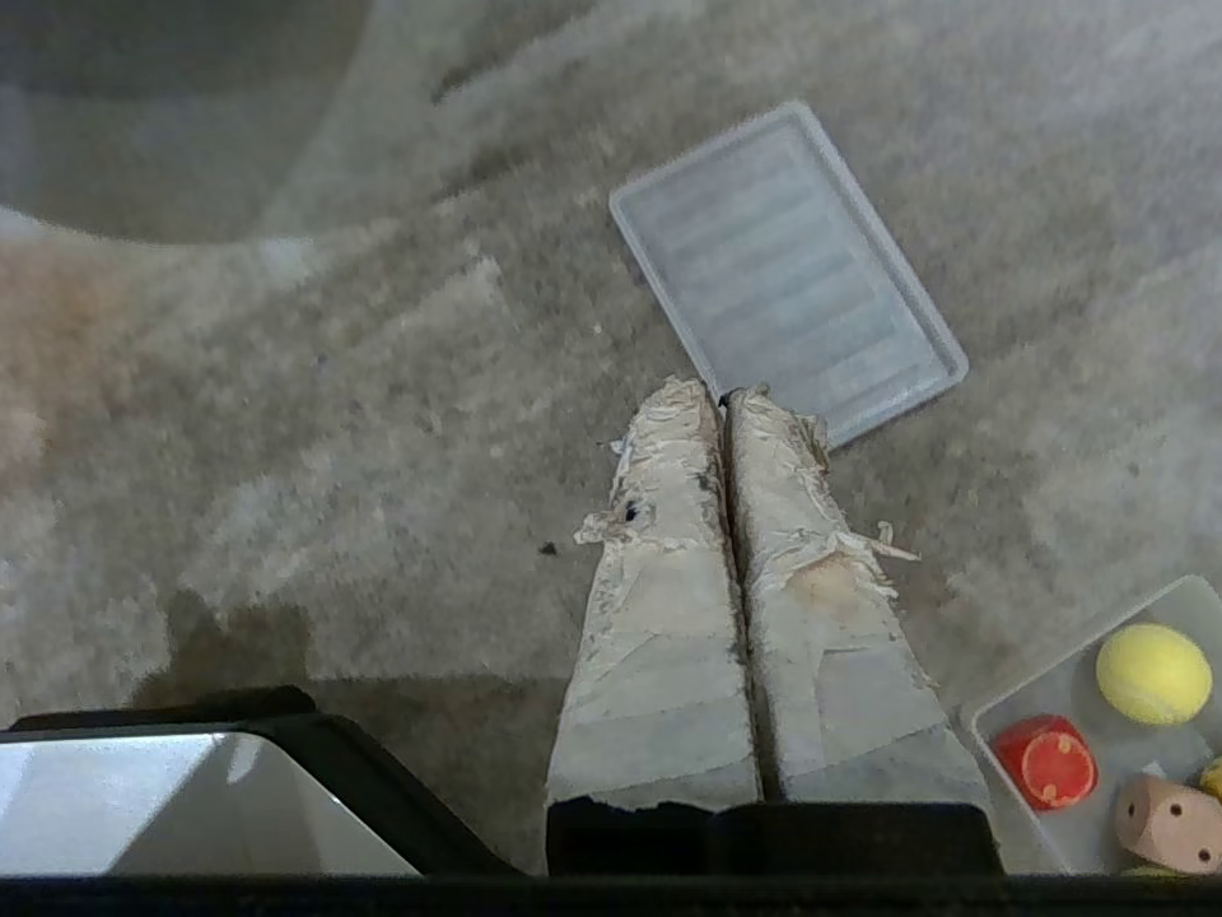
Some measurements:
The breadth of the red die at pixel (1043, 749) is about 5.4 cm.
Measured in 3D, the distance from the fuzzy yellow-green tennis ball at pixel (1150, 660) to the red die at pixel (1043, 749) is 9.2 cm.
